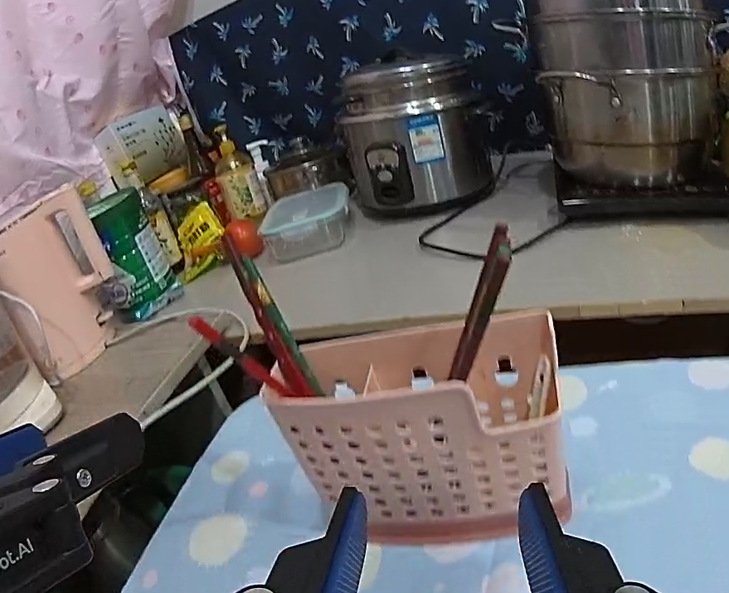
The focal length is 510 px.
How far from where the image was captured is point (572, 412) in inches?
16.53

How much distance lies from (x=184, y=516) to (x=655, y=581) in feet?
1.39

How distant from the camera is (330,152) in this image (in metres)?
1.05

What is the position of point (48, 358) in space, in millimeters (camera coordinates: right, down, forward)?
(-466, 69, 645)

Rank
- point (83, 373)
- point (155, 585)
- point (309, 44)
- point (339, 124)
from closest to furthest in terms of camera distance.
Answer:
point (155, 585), point (83, 373), point (339, 124), point (309, 44)

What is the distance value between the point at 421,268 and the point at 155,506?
20.28 inches

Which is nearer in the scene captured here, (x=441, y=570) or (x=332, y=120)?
(x=441, y=570)

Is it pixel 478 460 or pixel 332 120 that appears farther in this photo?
pixel 332 120

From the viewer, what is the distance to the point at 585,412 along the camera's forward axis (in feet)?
1.36

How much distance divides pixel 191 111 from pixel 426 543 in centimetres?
119.3

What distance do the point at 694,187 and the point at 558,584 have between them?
0.72m

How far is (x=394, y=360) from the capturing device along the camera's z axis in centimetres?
35.6

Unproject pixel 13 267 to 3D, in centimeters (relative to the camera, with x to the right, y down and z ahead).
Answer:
(-49.0, -6.1, 59.3)

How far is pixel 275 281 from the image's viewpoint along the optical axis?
79.5cm

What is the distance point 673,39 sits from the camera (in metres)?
0.52

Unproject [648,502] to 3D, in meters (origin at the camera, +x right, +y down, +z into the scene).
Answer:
(0.205, 0.146, 0.310)

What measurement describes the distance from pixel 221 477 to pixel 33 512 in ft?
1.41

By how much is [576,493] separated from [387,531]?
0.15 metres

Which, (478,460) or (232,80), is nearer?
(478,460)

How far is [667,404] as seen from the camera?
15.27 inches

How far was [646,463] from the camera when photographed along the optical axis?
343 mm

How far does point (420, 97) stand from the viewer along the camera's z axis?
77.4 cm

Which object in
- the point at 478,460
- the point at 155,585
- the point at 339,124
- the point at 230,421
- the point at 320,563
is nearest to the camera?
the point at 320,563
